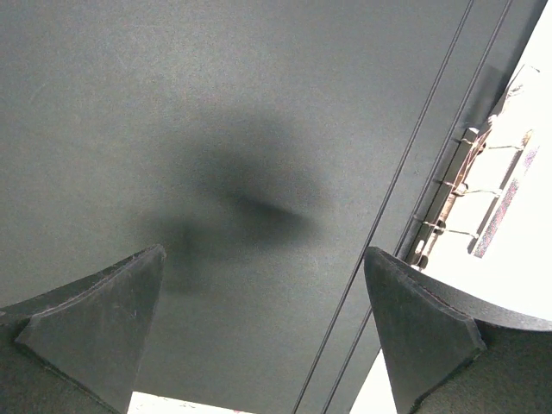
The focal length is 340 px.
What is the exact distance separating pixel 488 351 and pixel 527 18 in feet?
0.62

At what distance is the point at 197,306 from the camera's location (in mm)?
185

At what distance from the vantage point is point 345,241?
0.618 ft

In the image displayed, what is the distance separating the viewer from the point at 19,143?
15.2cm

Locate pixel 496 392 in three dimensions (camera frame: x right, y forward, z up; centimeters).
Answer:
(4.1, 6.2, -3.4)

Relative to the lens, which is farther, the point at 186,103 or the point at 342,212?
the point at 342,212

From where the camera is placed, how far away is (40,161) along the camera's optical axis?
156 mm

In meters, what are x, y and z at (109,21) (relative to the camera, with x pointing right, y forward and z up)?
(-0.074, 0.146, 0.083)

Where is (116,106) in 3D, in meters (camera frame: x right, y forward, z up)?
(-0.075, 0.154, 0.048)

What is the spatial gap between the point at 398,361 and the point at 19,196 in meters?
0.18

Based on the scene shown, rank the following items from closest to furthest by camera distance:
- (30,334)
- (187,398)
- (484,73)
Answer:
(30,334)
(484,73)
(187,398)

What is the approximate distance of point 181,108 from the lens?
159 mm

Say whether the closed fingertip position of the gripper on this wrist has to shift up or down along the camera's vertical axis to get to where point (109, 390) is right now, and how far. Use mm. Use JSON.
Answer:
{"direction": "down", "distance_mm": 36}

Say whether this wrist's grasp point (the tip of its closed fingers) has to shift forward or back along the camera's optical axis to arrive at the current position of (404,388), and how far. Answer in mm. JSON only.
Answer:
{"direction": "back", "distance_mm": 46}

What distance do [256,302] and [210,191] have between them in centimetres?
6.8

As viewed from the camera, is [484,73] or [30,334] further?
[484,73]

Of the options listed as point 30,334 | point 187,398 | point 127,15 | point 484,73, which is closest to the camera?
point 30,334

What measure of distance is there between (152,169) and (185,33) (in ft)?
0.21

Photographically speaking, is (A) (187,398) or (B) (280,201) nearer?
(B) (280,201)

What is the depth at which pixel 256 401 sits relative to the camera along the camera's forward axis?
0.21 meters

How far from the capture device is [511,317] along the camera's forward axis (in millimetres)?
71

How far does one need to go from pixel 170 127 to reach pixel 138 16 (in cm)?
4.8

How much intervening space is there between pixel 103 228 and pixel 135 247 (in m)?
0.02

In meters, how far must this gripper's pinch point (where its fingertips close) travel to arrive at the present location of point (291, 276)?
0.05

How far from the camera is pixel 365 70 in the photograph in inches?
6.57

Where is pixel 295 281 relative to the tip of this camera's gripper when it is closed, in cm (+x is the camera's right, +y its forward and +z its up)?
(1.6, 4.1, -2.1)

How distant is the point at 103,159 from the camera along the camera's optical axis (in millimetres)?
159
